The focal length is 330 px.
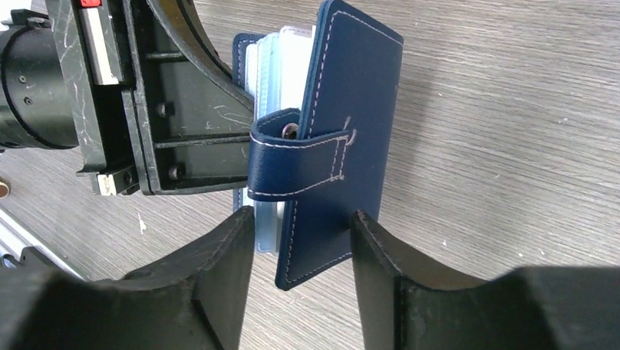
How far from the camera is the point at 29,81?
14.0cm

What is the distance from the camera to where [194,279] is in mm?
71

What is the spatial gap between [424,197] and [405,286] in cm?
17.8

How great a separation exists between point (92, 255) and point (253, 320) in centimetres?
23.6

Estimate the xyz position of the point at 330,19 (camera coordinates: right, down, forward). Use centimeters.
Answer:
(0.7, -5.6, 11.9)

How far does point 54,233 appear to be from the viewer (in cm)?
42.8

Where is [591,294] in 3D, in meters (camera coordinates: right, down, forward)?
(0.028, 0.012, 0.033)

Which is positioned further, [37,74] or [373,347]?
[37,74]

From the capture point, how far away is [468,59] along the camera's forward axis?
22.2 centimetres

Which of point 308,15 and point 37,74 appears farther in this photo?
point 308,15

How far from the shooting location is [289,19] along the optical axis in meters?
0.282

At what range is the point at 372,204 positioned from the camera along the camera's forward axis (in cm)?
17.0

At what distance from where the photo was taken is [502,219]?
8.34 inches

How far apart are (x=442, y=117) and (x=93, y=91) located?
203mm

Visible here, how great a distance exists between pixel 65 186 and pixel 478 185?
469 millimetres

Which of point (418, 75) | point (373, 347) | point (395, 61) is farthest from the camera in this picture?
point (418, 75)

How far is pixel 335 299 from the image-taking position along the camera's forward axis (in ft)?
0.852

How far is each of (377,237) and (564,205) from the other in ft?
0.531

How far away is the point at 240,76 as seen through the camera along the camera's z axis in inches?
5.97

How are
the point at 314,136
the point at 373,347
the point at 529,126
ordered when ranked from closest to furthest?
the point at 373,347 → the point at 314,136 → the point at 529,126

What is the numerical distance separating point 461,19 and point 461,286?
0.218 metres

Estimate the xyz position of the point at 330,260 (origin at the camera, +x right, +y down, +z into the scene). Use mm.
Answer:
(10, 40, 156)

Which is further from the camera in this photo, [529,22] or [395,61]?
[529,22]
